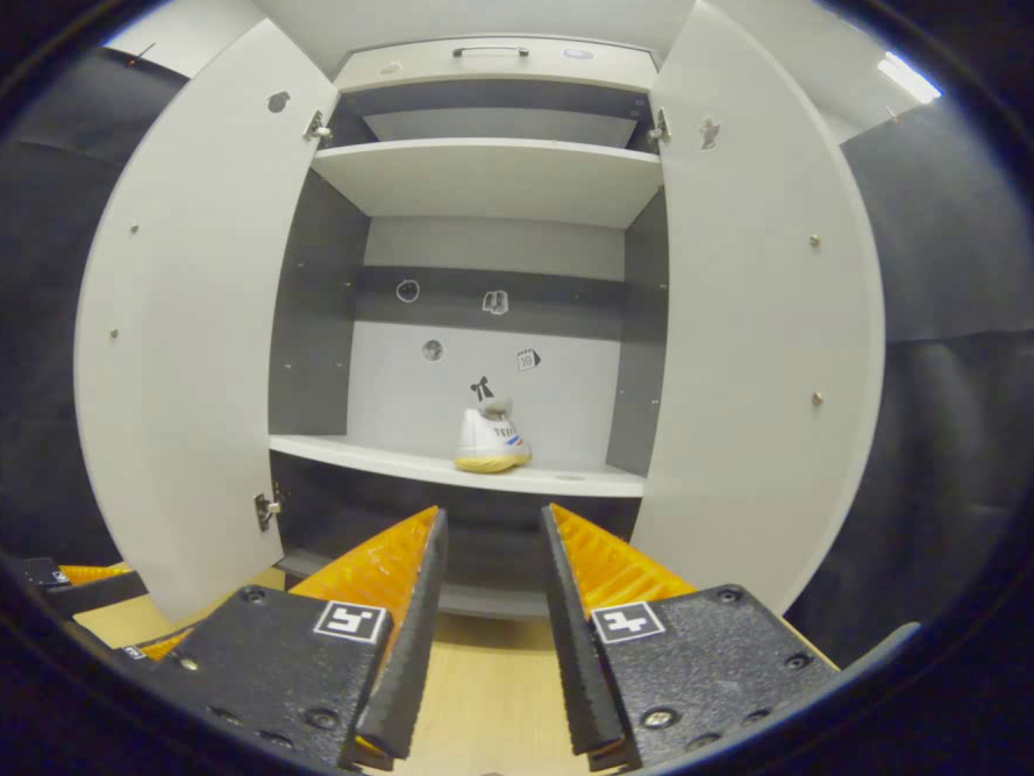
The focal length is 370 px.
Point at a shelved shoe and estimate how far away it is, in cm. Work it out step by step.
Pixel: (492, 439)
Opposite edges: (454, 455), (516, 426)
Size in the image = √((516 - 454)² + (455 - 426)²) = 68 px
Actual size ≈ 7.7 cm
Distance from the camera = focal length · actual size / size in the image = 370 · 7.7 / 68 = 41.9 cm
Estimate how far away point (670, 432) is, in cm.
33.1
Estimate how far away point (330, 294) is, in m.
0.558
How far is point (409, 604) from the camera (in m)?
0.078
